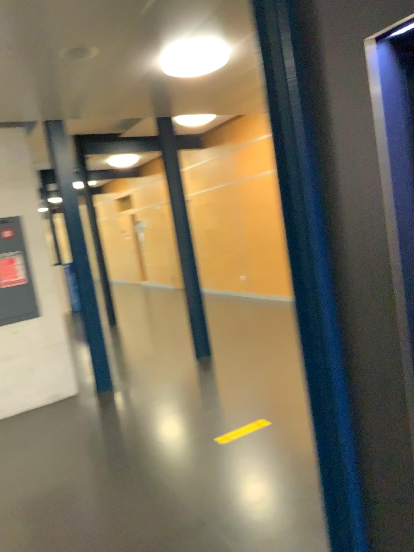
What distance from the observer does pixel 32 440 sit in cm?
358

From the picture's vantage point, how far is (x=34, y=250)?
4.29 metres

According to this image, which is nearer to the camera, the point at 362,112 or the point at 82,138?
the point at 362,112

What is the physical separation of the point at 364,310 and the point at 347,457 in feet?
1.95

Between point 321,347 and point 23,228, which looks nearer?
point 321,347

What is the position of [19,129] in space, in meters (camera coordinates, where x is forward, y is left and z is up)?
(4.20, 1.70, 1.28)

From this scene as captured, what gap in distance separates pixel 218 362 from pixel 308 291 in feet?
10.8

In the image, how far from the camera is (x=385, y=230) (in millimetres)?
1319

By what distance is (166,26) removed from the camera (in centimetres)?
254

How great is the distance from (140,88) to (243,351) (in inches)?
112

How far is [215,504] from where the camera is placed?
2395 mm

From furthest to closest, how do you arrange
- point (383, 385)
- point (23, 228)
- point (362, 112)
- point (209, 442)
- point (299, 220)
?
point (23, 228) > point (209, 442) > point (299, 220) > point (383, 385) > point (362, 112)

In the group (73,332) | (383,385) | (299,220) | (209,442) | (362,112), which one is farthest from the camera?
(73,332)

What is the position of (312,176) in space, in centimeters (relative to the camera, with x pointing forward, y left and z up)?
(153, -35, 31)

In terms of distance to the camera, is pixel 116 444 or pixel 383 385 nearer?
pixel 383 385

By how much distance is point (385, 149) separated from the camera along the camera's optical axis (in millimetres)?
1257

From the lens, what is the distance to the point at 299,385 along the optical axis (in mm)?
3805

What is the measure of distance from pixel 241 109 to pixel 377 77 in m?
3.71

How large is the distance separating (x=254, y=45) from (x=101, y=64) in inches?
39.3

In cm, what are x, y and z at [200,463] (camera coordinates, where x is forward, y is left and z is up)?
(281, 3, -118)

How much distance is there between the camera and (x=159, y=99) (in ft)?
12.9

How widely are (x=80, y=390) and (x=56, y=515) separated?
2.01 meters

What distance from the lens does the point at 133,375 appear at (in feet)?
15.6
